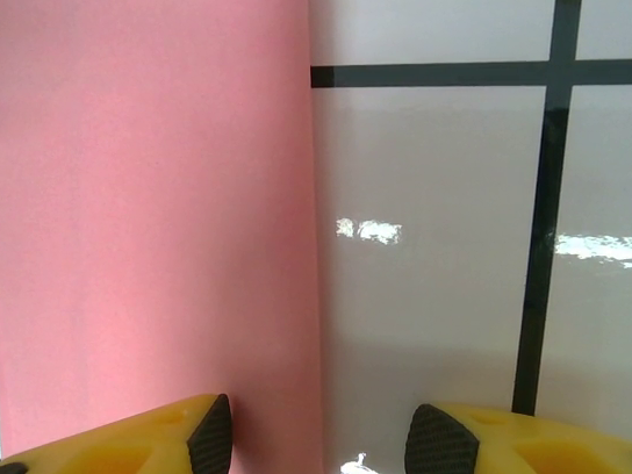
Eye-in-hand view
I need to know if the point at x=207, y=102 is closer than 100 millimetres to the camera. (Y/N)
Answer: Y.
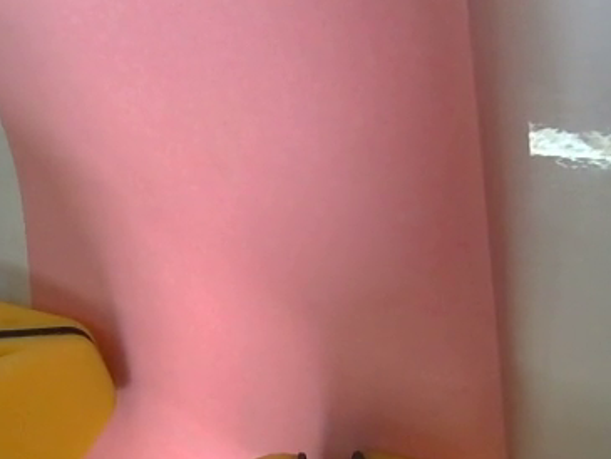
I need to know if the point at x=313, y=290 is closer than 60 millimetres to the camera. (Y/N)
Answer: N.
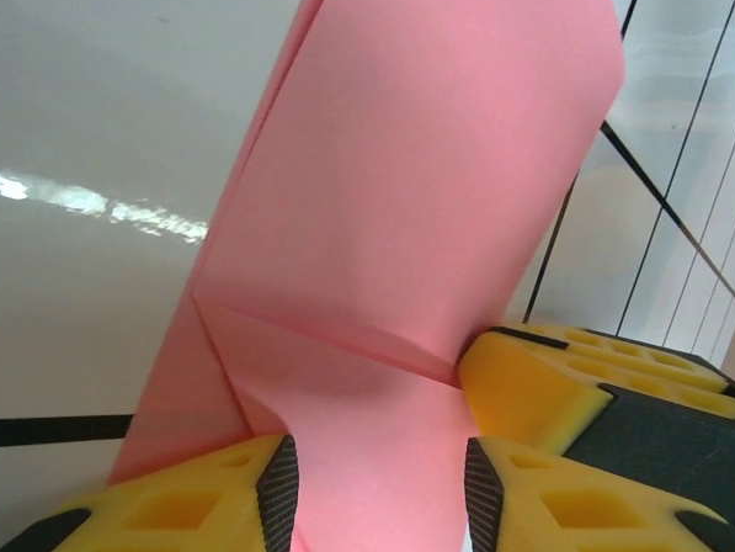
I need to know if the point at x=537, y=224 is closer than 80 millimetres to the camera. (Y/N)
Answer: N.
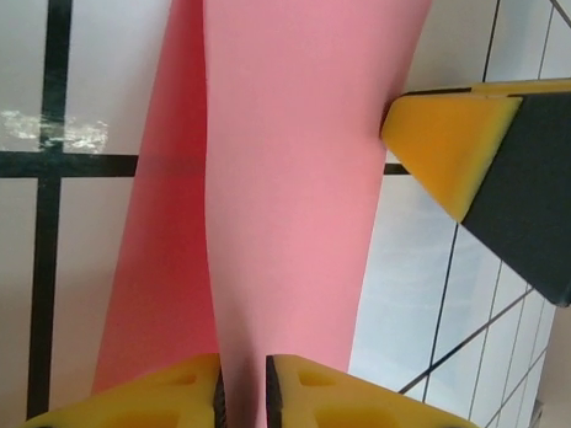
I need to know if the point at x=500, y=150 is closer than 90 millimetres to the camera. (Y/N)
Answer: N.
